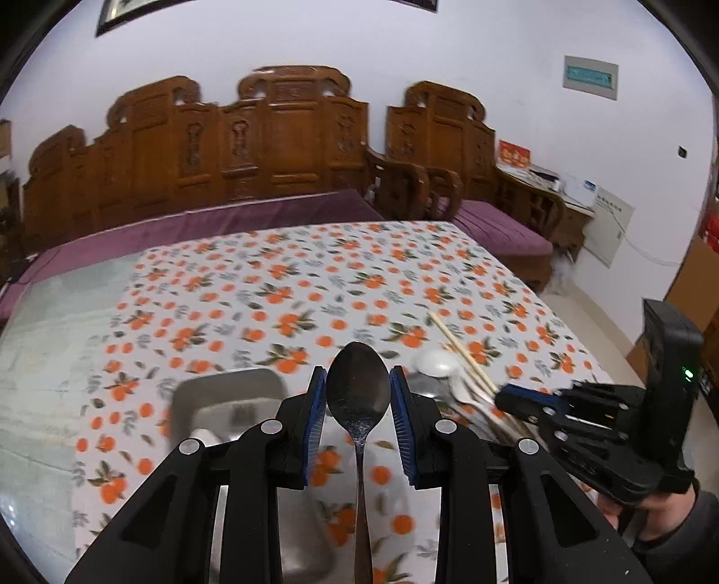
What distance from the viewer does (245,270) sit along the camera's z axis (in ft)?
1.583

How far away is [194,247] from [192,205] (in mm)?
696

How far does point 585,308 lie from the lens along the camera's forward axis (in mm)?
1364

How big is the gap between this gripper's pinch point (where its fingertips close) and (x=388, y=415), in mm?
187

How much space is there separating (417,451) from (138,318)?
480 millimetres

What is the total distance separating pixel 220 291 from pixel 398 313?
300 mm

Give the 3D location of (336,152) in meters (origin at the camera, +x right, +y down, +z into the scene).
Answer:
(-0.104, -0.709, 1.141)

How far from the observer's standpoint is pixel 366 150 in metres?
1.133

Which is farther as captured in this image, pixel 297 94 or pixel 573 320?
pixel 573 320

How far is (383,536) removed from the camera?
18.5cm

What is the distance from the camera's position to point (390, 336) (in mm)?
387

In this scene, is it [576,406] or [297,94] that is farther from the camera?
[297,94]

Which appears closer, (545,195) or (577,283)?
(545,195)

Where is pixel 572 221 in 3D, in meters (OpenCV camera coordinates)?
(1.250, -0.492, 1.207)

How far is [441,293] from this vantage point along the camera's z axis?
483 mm

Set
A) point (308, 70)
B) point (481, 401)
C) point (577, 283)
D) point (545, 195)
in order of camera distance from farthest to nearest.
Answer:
1. point (577, 283)
2. point (545, 195)
3. point (308, 70)
4. point (481, 401)

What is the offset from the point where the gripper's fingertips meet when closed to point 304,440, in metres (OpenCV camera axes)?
(-0.017, 0.007, -0.054)

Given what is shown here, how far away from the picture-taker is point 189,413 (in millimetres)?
241

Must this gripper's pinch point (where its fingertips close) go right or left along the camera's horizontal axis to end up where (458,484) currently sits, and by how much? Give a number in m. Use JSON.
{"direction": "right", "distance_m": 0.025}

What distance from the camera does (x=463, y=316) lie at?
0.435m

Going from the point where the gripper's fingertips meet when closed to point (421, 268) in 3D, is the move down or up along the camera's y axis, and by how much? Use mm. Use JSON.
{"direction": "up", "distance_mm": 109}

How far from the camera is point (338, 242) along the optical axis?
1.946 feet

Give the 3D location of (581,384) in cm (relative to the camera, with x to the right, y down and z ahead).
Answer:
(18.5, 6.6, 16.8)

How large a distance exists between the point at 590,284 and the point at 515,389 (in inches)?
71.34

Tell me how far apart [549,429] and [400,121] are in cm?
143.4

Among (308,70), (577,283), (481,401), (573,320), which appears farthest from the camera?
(577,283)

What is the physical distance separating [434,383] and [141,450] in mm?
360
